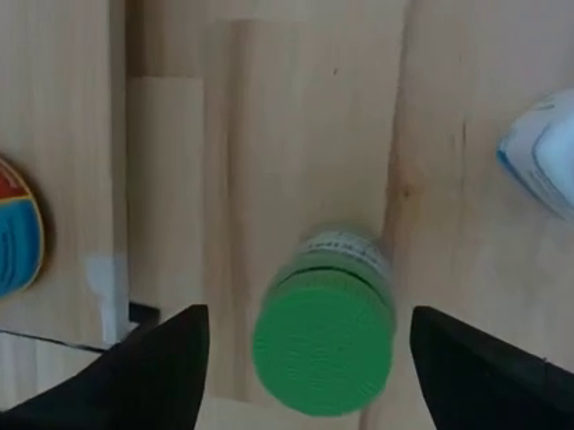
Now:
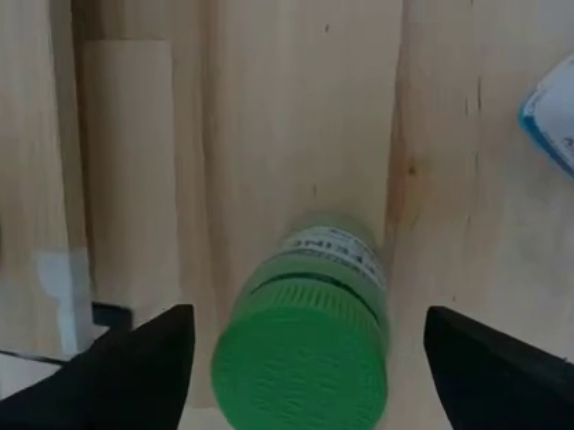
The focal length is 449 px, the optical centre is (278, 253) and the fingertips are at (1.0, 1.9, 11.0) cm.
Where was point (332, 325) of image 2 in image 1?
[349, 308]
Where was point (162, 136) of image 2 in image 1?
[192, 158]
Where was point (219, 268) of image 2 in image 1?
[237, 274]
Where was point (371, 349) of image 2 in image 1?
[380, 326]
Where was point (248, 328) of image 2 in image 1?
[279, 311]
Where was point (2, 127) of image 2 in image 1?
[62, 150]
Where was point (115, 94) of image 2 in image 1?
[152, 122]
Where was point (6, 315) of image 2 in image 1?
[56, 309]
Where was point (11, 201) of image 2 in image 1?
[67, 212]
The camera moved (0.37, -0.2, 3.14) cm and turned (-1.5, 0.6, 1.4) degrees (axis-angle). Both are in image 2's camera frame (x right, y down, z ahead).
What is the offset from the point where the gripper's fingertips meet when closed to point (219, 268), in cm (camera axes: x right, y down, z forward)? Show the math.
In image 1: (237, 274)
Lens distortion: small
Corrected for the turn = (237, 274) rotated by (1.5, -0.6, -1.4) degrees = (233, 263)
Shift in x = 233 − 219 = 14 px
Pixels from centre = 233 − 278 = -45 px
Depth = (focal length × move right − pixels from centre × move ahead) / shift = (449 × 0.37 − (-45) × 3.14) / 14 = (166.13 − (-141.3)) / 14 = 307.43 / 14 = 22.0 cm
Right of the camera = (x − centre x) × depth / focal length = (219 − 278) × 22.0 / 449 = -2.9 cm
Down from the camera = (y − centre y) × depth / focal length = (268 − 253) × 22.0 / 449 = 0.7 cm
Offset = (right, down, depth) − fingertips = (-2.9, 0.7, 22.0) − (1.0, 1.9, 11.0) = (-3.9, -1.2, 11.0) cm
Is that point where the fingertips would close? no
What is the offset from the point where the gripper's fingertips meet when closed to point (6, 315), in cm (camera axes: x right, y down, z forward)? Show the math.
In image 1: (56, 309)
Lens distortion: small
Corrected for the turn = (56, 309) rotated by (1.5, -0.6, -1.4) degrees = (52, 303)
Shift in x = 52 − 6 = 46 px
Pixels from centre = 52 − 278 = -226 px
Depth = (focal length × move right − pixels from centre × move ahead) / shift = (449 × 0.37 − (-226) × 3.14) / 46 = (166.13 − (-709.64)) / 46 = 875.77 / 46 = 19.0 cm
Right of the camera = (x − centre x) × depth / focal length = (6 − 278) × 19.0 / 449 = -11.5 cm
Down from the camera = (y − centre y) × depth / focal length = (315 − 253) × 19.0 / 449 = 2.6 cm
Offset = (right, down, depth) − fingertips = (-11.5, 2.6, 19.0) − (1.0, 1.9, 11.0) = (-12.5, 0.7, 8.0) cm
Is that point where the fingertips would close? no
